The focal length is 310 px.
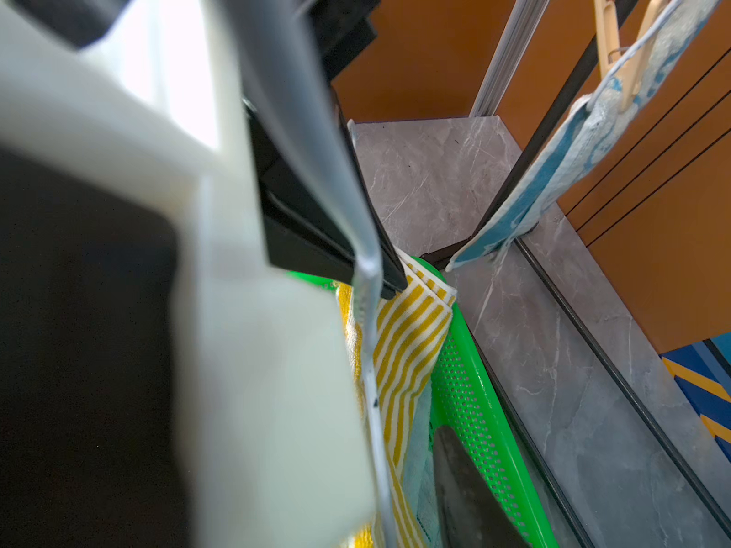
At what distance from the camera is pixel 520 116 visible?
68.3cm

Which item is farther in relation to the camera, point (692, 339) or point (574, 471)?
point (692, 339)

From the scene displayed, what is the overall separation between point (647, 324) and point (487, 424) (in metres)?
0.389

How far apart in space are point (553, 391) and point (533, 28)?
25.68 inches

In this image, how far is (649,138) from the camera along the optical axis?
44.6cm

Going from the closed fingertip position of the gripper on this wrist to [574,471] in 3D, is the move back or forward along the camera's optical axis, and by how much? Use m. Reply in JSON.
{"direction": "forward", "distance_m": 0.299}

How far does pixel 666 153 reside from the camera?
1.403 feet

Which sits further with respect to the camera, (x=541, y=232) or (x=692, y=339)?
(x=541, y=232)

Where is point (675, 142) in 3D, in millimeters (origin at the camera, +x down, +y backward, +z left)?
(-176, -415, -446)

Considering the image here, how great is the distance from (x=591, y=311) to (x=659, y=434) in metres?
0.179

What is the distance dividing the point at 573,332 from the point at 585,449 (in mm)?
161

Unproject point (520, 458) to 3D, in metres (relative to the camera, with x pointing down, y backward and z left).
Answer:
(0.172, -0.303, -0.155)

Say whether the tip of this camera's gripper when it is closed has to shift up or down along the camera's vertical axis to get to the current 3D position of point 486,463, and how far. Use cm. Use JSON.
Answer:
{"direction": "down", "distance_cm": 14.5}

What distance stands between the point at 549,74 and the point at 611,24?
0.531 m

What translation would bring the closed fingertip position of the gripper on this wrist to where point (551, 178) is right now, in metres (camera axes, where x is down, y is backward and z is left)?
(-0.115, -0.126, -0.134)

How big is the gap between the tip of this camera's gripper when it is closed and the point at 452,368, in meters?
0.307

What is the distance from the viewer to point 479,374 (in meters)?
0.338

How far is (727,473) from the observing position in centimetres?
41.2

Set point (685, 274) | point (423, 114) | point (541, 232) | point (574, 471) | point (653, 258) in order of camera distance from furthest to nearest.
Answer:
point (423, 114)
point (541, 232)
point (653, 258)
point (685, 274)
point (574, 471)

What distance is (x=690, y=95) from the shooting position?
391 mm

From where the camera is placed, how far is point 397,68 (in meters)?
0.635

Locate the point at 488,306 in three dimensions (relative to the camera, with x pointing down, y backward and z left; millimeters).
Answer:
(49, -493, -201)

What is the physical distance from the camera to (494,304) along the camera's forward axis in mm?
496

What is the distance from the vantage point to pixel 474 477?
0.232 feet

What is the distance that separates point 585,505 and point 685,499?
148 mm

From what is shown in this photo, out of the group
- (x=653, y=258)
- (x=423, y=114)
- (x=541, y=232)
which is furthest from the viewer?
(x=423, y=114)

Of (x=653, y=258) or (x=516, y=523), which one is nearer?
(x=516, y=523)
